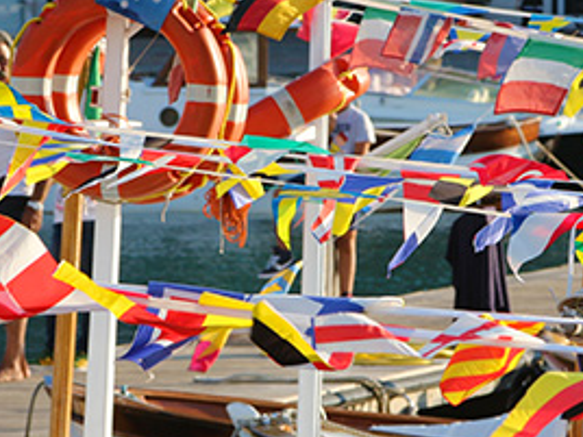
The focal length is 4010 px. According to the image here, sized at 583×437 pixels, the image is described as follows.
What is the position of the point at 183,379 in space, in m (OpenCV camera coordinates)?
(-0.69, 1.03, 25.72)

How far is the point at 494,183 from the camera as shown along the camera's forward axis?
13.7 meters

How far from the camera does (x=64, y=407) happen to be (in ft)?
47.9

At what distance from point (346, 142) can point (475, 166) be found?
1551 cm

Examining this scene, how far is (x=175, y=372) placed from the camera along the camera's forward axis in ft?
86.4

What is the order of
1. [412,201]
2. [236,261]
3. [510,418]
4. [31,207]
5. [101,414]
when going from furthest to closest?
1. [236,261]
2. [31,207]
3. [412,201]
4. [101,414]
5. [510,418]

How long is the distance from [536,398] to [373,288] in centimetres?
3458

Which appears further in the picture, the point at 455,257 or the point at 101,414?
the point at 455,257

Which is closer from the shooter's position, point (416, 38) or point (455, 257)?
point (416, 38)

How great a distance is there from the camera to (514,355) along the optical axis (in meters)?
9.78

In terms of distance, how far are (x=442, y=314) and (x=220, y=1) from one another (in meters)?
5.96

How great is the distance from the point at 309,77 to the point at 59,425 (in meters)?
3.01

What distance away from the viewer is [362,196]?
13.0 m

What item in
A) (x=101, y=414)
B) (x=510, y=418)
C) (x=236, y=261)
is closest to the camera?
(x=510, y=418)

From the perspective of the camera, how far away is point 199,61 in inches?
441

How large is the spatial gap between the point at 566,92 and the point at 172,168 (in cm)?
624

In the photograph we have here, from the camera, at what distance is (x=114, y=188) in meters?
10.6

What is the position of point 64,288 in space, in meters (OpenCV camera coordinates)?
(-0.53, 0.16, 9.27)

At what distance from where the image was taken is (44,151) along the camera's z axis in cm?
1069

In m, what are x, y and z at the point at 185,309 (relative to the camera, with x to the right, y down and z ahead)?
(-0.25, 0.22, 9.45)

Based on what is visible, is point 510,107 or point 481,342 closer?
point 481,342

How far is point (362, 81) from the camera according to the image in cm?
1455

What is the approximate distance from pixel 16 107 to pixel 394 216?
46.7 m
